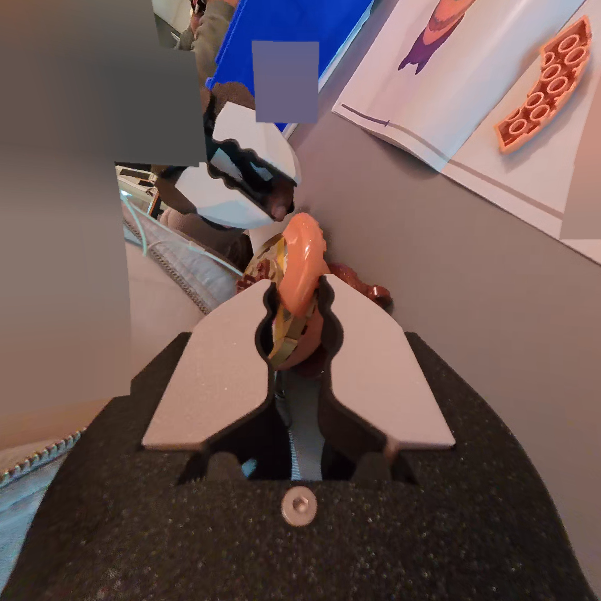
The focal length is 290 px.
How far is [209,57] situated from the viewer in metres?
0.591

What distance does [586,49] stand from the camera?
0.118m

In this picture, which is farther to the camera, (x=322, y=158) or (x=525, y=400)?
(x=322, y=158)

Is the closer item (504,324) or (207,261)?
(504,324)

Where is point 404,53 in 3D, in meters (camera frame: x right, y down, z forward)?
(0.082, -0.194, 0.234)

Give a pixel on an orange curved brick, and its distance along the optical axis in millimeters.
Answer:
(302, 258), 131 millimeters

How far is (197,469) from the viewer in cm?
6.2

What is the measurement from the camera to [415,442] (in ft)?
0.206

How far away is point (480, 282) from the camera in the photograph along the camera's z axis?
0.135 metres

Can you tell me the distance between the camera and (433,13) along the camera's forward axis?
217 millimetres

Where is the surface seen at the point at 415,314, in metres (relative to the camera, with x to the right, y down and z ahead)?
(0.062, 0.008, 0.157)

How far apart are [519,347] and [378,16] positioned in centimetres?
35.0

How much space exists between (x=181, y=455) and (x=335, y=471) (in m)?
0.129

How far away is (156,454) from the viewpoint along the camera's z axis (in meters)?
0.060

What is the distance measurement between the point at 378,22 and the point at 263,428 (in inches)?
15.05

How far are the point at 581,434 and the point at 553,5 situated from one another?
0.623 ft

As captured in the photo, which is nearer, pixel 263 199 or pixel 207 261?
pixel 263 199

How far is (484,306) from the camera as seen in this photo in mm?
130
